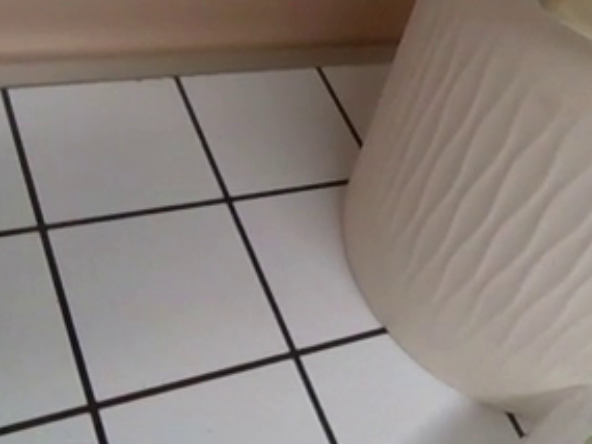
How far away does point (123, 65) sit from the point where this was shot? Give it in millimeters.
515
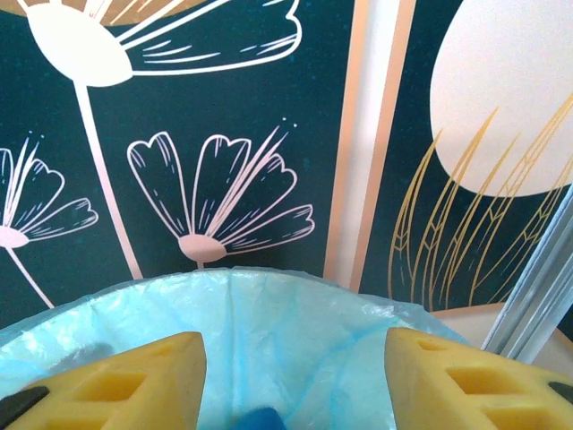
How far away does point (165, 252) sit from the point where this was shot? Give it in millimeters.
307
